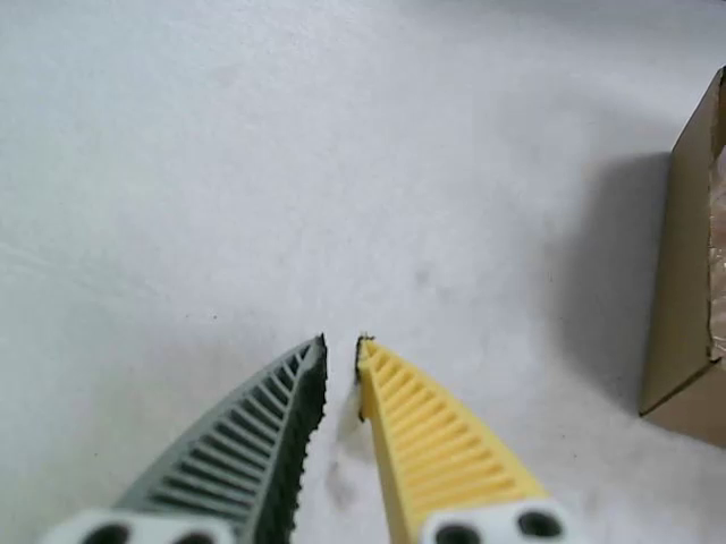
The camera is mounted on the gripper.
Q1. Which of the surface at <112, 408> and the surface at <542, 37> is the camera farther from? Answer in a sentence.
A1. The more distant is the surface at <542, 37>.

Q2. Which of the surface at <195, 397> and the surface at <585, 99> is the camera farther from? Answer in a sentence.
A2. The more distant is the surface at <585, 99>.

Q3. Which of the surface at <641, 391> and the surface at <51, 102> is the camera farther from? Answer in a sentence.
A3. The more distant is the surface at <51, 102>.

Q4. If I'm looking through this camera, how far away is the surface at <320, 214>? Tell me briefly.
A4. Approximately 25 cm.

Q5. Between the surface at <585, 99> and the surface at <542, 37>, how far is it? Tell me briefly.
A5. ~6 cm

